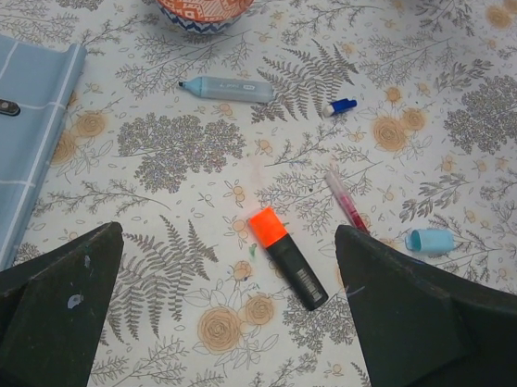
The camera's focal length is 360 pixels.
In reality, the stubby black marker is 25 millimetres wide.
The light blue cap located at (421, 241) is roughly 26 millimetres across.
